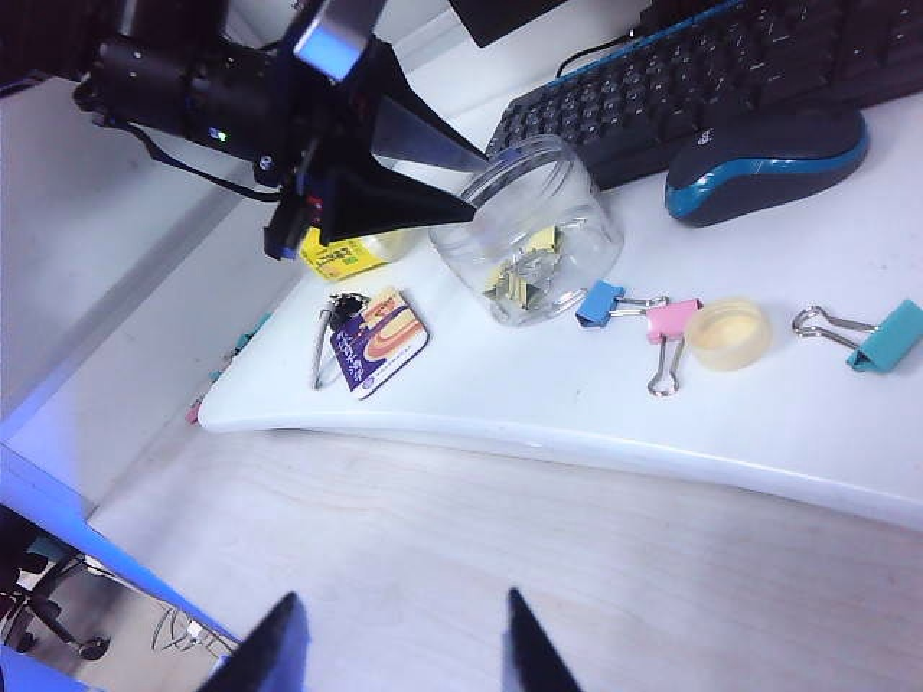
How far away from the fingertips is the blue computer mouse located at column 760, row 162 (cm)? Estimated at 29.1 cm.
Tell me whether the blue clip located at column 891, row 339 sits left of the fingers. nope
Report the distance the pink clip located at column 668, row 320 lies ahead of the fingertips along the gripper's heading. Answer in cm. Estimated 20.7 cm.
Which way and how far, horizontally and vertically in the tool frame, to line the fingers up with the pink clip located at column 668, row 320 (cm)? It's 9.8 cm right and 7.0 cm down in the gripper's frame.
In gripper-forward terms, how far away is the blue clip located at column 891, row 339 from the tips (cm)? It's 13.4 cm.
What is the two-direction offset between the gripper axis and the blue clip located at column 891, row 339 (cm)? The in-plane displacement from the gripper axis to the blue clip located at column 891, row 339 amounts to 15.1 cm right and 3.5 cm down.
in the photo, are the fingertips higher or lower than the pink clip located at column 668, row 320 In the photo, the fingertips appear lower than the pink clip located at column 668, row 320.
